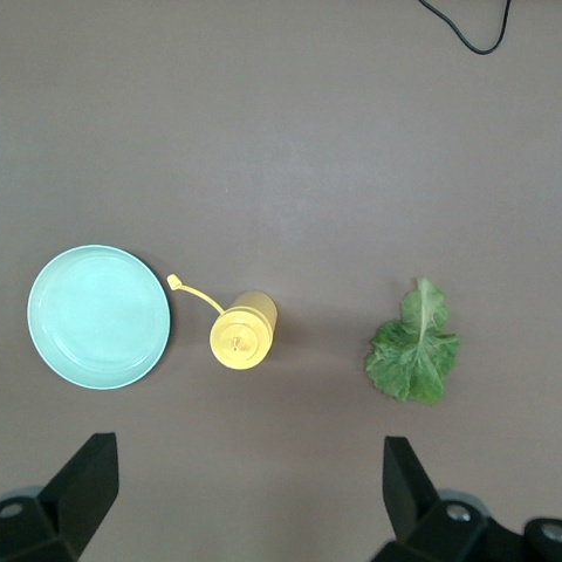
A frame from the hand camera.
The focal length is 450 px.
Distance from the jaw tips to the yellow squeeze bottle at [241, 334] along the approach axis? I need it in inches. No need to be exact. 11 inches forward.
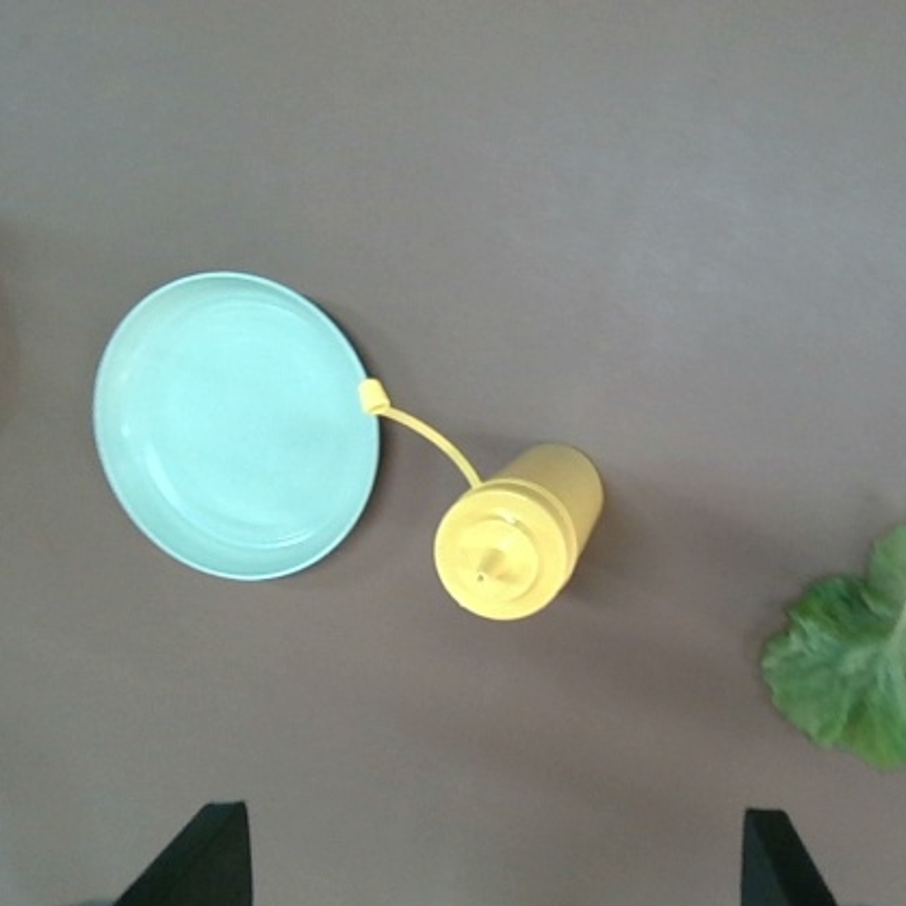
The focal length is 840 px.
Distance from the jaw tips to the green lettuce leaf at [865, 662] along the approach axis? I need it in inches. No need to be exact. 13 inches forward.
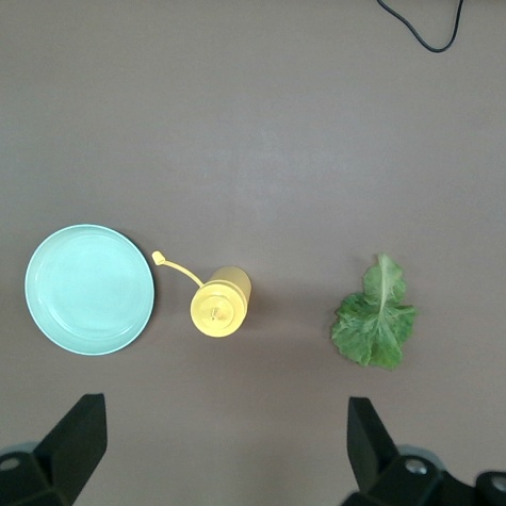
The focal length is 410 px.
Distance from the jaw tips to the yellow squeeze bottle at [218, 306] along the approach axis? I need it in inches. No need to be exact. 11 inches forward.
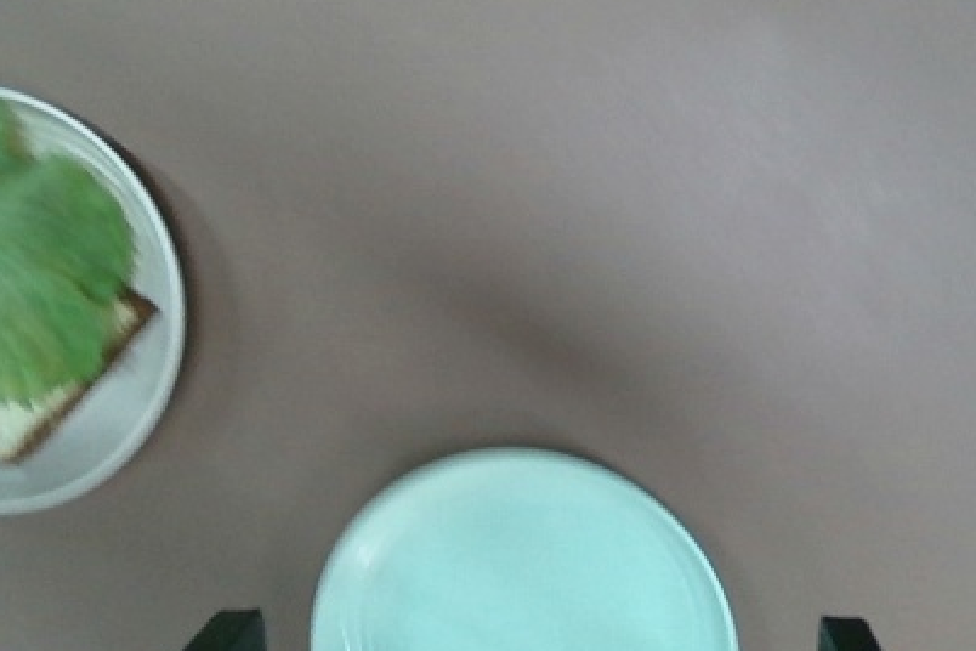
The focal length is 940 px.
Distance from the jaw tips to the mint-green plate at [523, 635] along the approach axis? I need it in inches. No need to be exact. 11 inches forward.
